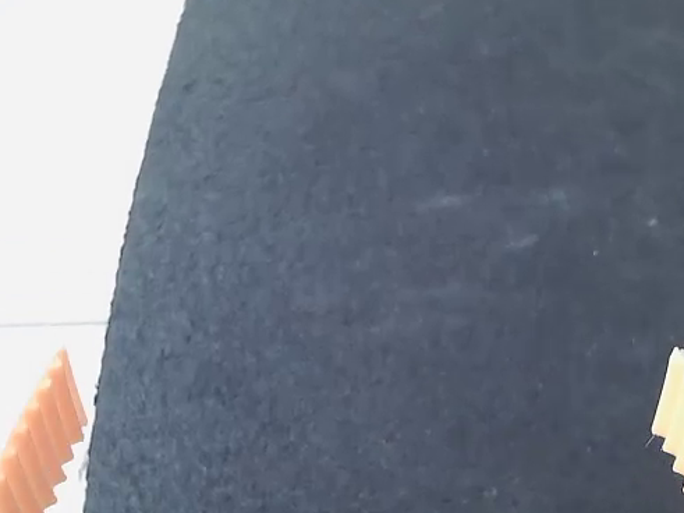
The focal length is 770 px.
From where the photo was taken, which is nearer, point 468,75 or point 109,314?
point 109,314

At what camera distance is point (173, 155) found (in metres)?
0.447

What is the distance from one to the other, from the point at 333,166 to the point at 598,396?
0.188 m

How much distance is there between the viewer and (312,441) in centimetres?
34.3

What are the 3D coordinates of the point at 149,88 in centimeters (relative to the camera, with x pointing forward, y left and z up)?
(49.2, 13.0, 11.2)

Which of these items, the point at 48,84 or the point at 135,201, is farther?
the point at 48,84

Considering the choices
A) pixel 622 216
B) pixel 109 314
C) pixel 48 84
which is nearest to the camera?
pixel 622 216

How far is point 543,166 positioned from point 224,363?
192 mm

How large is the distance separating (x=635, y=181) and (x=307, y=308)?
0.182 m

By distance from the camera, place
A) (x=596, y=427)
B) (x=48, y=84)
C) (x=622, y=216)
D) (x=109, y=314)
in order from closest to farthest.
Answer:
1. (x=596, y=427)
2. (x=622, y=216)
3. (x=109, y=314)
4. (x=48, y=84)

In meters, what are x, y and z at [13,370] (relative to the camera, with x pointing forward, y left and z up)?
(0.411, 0.195, -0.068)

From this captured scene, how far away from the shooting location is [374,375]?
13.89 inches

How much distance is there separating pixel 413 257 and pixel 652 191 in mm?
130

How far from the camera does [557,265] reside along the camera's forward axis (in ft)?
1.188

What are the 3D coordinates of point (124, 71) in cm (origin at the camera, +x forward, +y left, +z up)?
(50.8, 15.4, 12.9)

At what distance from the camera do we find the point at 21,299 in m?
0.434

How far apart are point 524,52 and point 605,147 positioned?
84mm

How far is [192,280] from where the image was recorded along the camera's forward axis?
1.308ft

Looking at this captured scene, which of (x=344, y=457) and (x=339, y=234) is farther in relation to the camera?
(x=339, y=234)

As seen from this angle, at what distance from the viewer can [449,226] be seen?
38.5cm

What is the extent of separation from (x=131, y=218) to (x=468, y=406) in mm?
220

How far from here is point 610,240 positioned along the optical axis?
1.189 ft

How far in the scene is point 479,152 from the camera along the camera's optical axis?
40.4 cm
